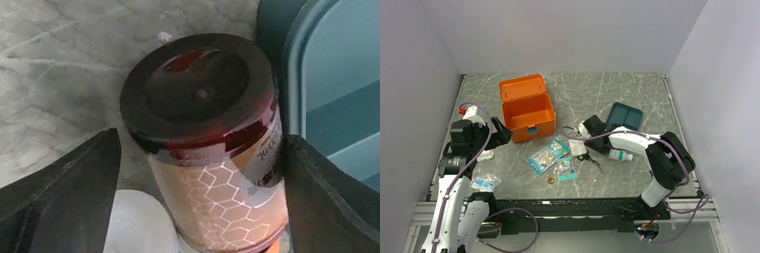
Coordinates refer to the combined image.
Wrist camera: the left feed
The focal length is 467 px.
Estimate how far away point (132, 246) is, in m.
0.153
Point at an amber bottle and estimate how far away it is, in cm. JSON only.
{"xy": [216, 188], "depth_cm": 12.9}
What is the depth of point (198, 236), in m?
0.149
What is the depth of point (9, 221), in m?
0.077
